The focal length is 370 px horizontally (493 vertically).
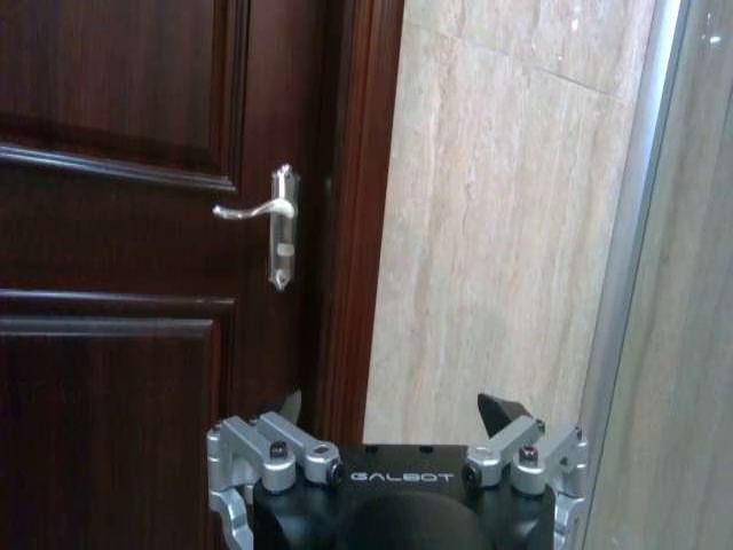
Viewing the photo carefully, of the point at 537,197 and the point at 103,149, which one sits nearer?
the point at 103,149

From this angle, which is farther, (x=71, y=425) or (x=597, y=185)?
(x=597, y=185)

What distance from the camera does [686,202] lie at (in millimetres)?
680

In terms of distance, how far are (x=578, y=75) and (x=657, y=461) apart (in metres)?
0.570

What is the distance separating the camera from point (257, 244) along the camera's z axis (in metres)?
0.592

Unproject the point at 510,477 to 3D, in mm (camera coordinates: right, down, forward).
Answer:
(49, 53, 134)

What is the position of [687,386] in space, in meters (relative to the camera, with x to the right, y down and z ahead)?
(0.599, 0.154, 0.710)

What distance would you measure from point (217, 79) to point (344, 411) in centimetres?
41.0

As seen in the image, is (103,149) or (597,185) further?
(597,185)

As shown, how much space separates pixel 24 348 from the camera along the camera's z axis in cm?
51.1

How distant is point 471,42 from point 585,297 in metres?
0.432

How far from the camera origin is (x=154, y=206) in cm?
53.3

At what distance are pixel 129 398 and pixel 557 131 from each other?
77.2cm

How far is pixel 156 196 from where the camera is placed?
53.2cm

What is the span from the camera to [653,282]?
0.710m

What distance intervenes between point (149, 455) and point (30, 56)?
44.4 centimetres

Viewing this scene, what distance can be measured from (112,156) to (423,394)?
53.4 centimetres

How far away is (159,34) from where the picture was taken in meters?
0.508

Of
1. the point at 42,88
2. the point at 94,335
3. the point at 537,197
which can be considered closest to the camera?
the point at 42,88

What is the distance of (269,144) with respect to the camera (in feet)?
1.895

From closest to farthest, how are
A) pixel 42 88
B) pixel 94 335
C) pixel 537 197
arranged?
pixel 42 88
pixel 94 335
pixel 537 197

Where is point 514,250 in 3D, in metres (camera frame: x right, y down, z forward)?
(0.249, -0.038, 0.655)

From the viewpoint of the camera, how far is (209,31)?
1.729 ft
